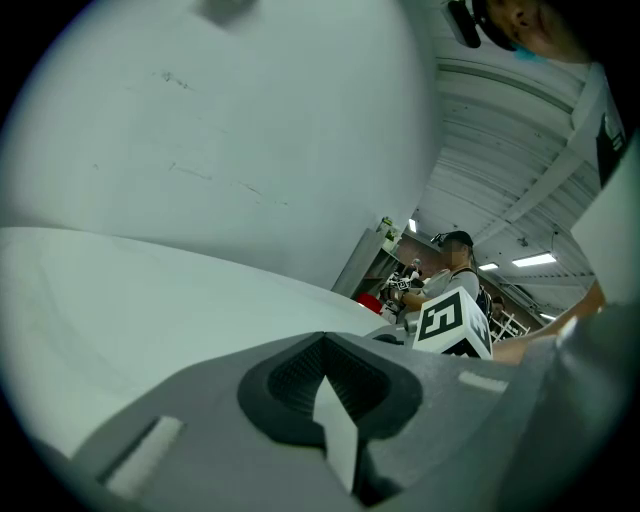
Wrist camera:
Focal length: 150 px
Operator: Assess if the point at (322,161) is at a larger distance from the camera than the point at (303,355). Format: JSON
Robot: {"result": true}
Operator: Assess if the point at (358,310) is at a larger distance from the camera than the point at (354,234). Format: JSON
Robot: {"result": false}
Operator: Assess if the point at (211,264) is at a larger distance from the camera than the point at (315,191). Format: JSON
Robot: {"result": false}
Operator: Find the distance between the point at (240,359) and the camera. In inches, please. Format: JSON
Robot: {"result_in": 2.5}
